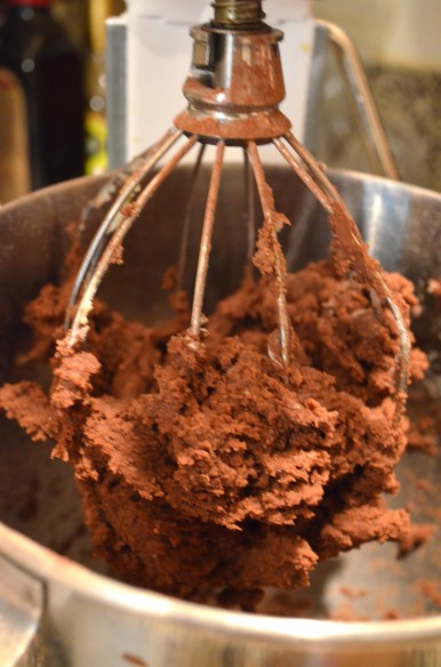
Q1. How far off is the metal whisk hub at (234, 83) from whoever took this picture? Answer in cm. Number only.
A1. 36.5

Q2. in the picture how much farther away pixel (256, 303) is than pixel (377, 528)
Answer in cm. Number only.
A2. 6.2

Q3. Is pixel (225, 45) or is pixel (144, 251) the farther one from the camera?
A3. pixel (144, 251)

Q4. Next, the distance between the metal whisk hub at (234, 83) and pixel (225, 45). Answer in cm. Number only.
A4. 1.2

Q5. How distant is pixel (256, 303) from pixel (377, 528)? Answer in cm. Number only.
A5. 10.6

